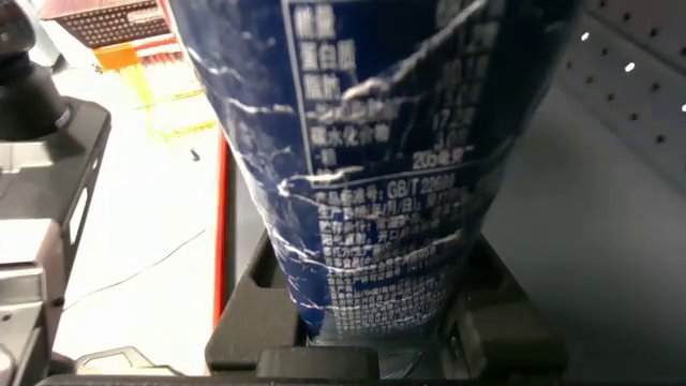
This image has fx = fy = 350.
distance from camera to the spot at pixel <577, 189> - 23.7 centimeters
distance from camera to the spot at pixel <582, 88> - 28.1 centimeters
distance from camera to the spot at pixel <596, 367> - 17.1 centimeters
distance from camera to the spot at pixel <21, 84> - 36.8 centimeters
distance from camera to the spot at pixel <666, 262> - 20.2 centimeters
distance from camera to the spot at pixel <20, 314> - 31.9 centimeters
